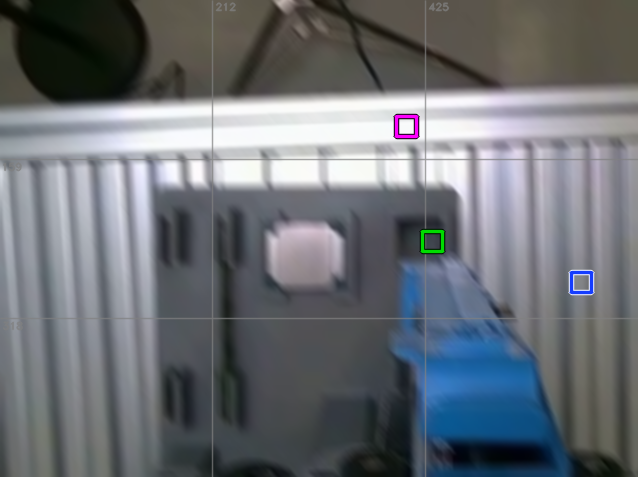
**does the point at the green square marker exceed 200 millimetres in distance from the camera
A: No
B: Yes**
B

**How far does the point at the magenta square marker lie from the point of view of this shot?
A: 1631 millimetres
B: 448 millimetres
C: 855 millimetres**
B

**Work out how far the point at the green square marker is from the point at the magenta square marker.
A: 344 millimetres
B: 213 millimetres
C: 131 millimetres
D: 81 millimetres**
D

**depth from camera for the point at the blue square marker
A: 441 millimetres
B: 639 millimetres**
A

